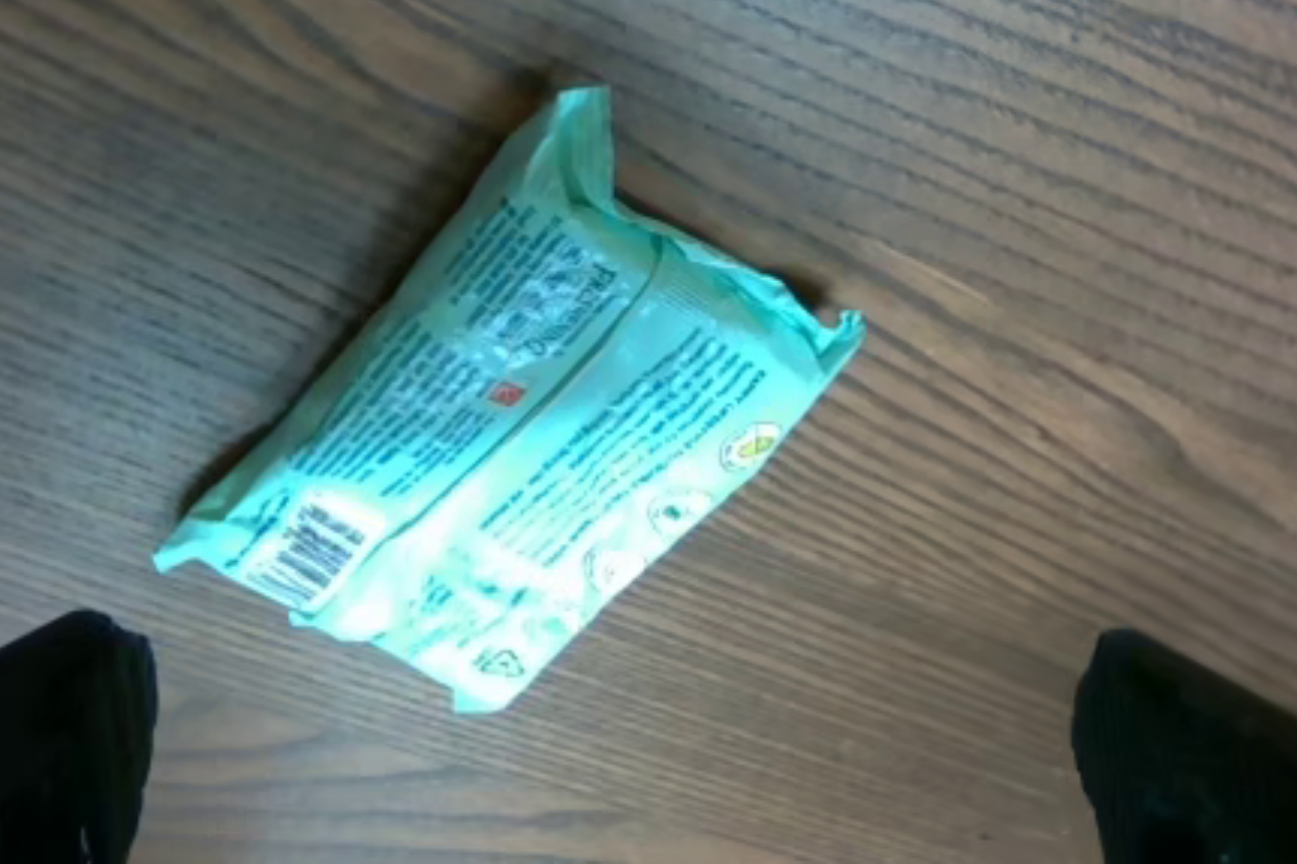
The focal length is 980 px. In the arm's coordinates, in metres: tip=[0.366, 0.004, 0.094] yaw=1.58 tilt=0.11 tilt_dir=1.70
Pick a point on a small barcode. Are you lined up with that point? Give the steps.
Small barcode: at (323, 543)
Where the gripper would land: (550, 339)
Offset right in the image ≈ -0.043 m
Offset up in the image ≈ -0.047 m
Image right, in the arm's axes = (cos(yaw), sin(yaw)) = (cos(1.58), sin(1.58)) = (-0.009, 1.000)
Image up, in the arm's axes = (-sin(yaw), cos(yaw)) = (-1.000, -0.009)
Move = offset right × image right + offset up × image up = -0.043 × (-0.009, 1.000) + (-0.047) × (-1.000, -0.009) = (0.047, -0.043) m
Target = tip + move = (0.366, 0.004) + (0.047, -0.043) = (0.413, -0.039) m
Length of the move = √(0.047² + (-0.043)²) = 0.064 m
Lined up (within 0.02 m)? 0.064 ≥ 0.02, so no
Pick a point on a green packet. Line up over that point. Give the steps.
Green packet: at (585, 368)
Where the gripper would land: (550, 339)
Offset right in the image ≈ 0.006 m
Offset up in the image ≈ -0.006 m
Image right, in the arm's axes = (cos(yaw), sin(yaw)) = (cos(1.58), sin(1.58)) = (-0.009, 1.000)
Image up, in the arm's axes = (-sin(yaw), cos(yaw)) = (-1.000, -0.009)
Move = offset right × image right + offset up × image up = 0.006 × (-0.009, 1.000) + (-0.006) × (-1.000, -0.009) = (0.006, 0.006) m
Target = tip + move = (0.366, 0.004) + (0.006, 0.006) = (0.372, 0.010) m
Length of the move = √(0.006² + 0.006²) = 0.008 m
Lined up before moving (within 0.02 m)? 0.008 < 0.02, so yes
